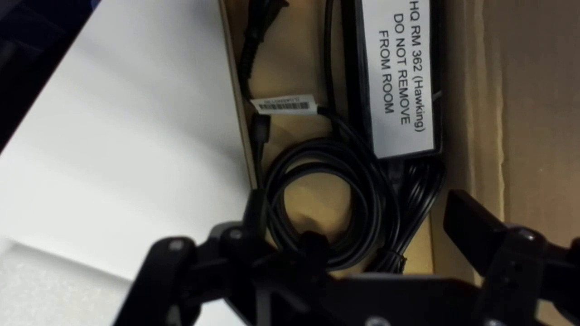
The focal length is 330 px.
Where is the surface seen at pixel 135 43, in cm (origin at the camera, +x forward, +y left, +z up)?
(18.7, 8.8, 6.8)

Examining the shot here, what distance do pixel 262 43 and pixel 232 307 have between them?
0.144m

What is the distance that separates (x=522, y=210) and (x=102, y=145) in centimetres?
23.2

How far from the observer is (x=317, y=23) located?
0.645ft

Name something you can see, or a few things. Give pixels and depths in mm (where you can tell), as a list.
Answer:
- coiled black cable (370, 204)
- black power adapter (398, 76): 184 mm

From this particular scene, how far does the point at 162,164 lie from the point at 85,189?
0.047m

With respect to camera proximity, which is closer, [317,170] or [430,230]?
[317,170]

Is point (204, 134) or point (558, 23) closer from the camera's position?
point (558, 23)

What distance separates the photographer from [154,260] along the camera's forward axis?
100mm

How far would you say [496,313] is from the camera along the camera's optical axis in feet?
0.238

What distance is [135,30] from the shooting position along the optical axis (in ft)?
0.610

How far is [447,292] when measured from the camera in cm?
9.0

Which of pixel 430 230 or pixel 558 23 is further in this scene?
pixel 430 230

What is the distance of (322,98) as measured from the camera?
20.4cm

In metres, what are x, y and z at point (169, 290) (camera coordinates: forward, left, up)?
(0.087, 0.032, -0.033)

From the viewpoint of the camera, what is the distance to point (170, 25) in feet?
0.618

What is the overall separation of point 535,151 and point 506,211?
0.118ft

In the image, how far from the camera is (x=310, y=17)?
195 millimetres
